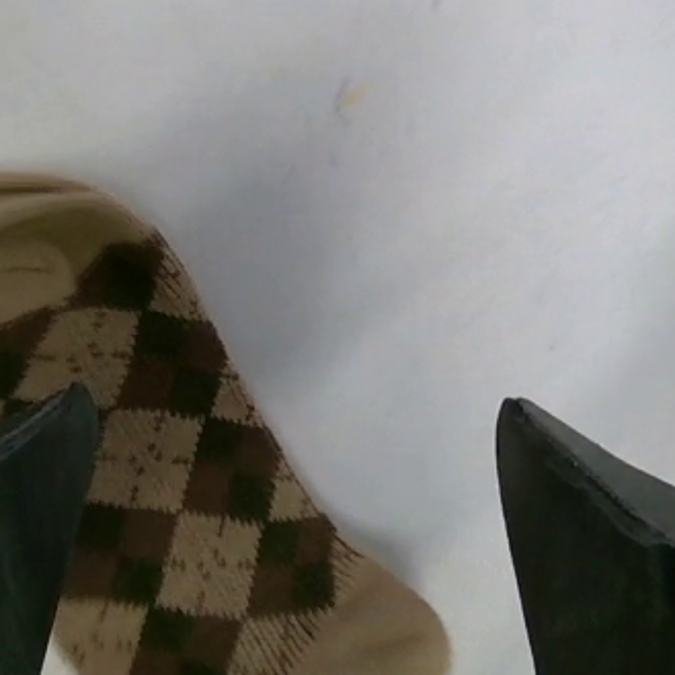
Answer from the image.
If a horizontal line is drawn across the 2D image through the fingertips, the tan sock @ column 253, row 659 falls below it.
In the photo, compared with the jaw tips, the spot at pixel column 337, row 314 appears higher.
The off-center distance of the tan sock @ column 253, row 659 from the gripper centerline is 1.3 cm left.
